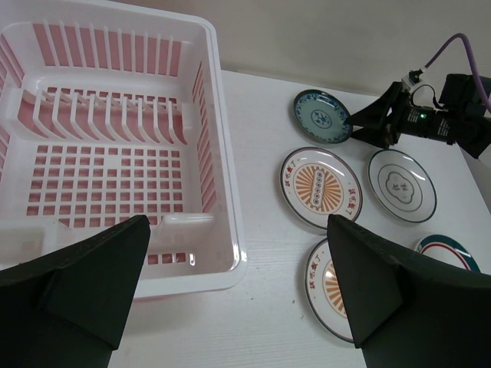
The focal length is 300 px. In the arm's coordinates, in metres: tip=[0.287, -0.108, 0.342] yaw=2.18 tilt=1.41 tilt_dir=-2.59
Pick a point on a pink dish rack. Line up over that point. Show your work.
Pink dish rack: at (115, 126)
Going straight down, the gripper lands at: (187, 289)
Offset right in the picture ≈ -0.129 m
Offset up in the picture ≈ 0.277 m
Picture right, in the arm's axes = (cos(yaw), sin(yaw)) = (cos(2.18), sin(2.18)) = (-0.572, 0.820)
Picture up, in the arm's axes = (-sin(yaw), cos(yaw)) = (-0.820, -0.572)
Move = offset right * picture right + offset up * picture up = -0.129 * (-0.572, 0.820) + 0.277 * (-0.820, -0.572) = (-0.153, -0.264) m
Goal = tip + move = (0.287, -0.108) + (-0.153, -0.264) = (0.134, -0.372) m
Length of the move = sqrt((-0.153)^2 + (-0.264)^2) = 0.305 m
Lined up before the move (within 0.02 m)? 0.305 >= 0.02, so no
